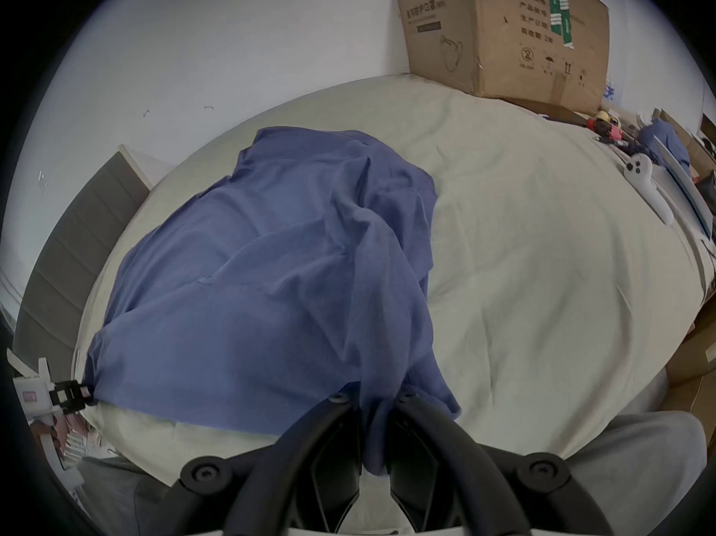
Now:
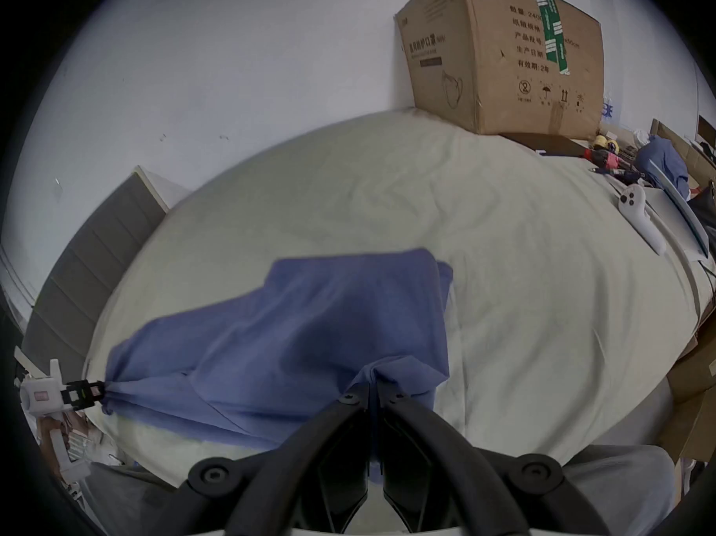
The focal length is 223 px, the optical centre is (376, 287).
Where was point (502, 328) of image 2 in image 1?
[523, 275]
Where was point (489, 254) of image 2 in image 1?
[501, 199]
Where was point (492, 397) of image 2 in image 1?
[519, 354]
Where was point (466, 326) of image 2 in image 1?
[483, 271]
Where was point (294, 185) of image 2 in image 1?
hidden
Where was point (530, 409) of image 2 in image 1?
[561, 368]
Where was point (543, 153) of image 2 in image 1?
[546, 117]
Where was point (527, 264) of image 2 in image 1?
[542, 211]
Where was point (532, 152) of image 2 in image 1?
[535, 115]
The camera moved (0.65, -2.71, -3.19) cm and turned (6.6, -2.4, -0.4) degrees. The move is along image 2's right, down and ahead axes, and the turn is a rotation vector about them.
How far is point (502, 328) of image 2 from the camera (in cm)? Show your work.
Same point in image 1: (523, 275)
Lens distortion: too large to triangulate
Depth: about 16.7 cm
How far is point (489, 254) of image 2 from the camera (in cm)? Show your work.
Same point in image 1: (501, 199)
Lens distortion: too large to triangulate
Depth: about 21.4 cm
